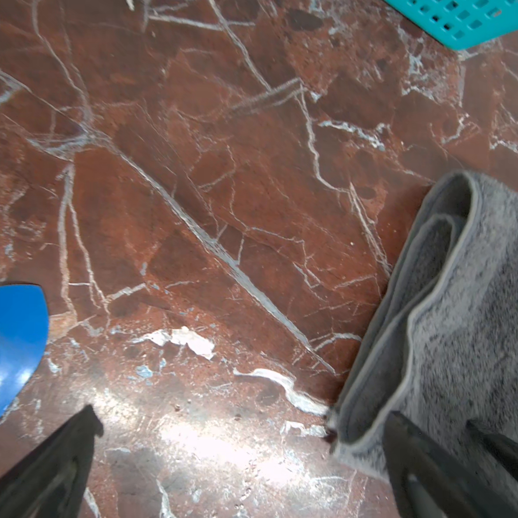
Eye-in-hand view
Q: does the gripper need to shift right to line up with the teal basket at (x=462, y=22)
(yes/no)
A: yes
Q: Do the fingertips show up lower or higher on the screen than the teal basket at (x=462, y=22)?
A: lower
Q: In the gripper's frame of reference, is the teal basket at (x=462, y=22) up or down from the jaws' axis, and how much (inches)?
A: 5.3 inches up
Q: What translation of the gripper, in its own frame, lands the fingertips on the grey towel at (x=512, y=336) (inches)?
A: 8.4 inches to the right, 2.5 inches down, 4.5 inches forward
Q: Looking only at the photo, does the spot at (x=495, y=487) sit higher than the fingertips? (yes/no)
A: no
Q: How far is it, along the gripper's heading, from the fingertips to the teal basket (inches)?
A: 7.6 inches
